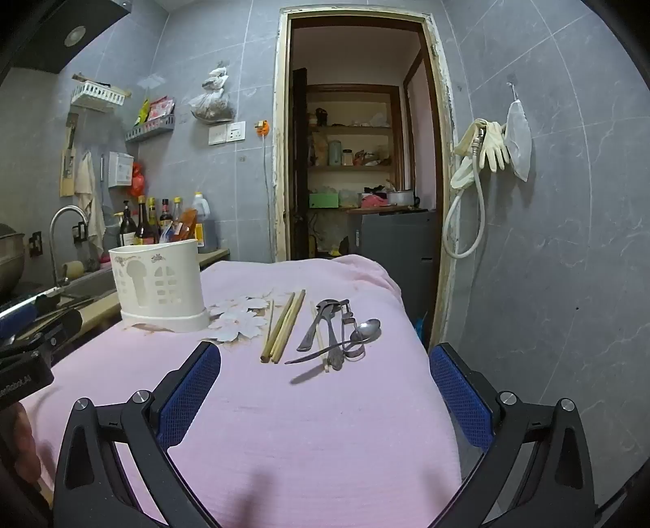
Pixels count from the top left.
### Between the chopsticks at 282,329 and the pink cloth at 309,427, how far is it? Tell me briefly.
Estimated: 7.0 inches.

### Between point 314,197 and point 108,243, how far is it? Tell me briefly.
Estimated: 64.1 inches.

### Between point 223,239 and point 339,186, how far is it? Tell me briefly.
Estimated: 57.3 inches.

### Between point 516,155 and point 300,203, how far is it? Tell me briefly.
Estimated: 56.0 inches.

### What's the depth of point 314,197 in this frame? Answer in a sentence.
That's 81.4 inches.

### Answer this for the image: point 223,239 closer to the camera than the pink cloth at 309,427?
Nope

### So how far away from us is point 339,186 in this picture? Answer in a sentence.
It's roughly 85.7 inches from the lens.

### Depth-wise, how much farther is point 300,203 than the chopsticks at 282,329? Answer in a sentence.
It's 54.5 inches deeper.

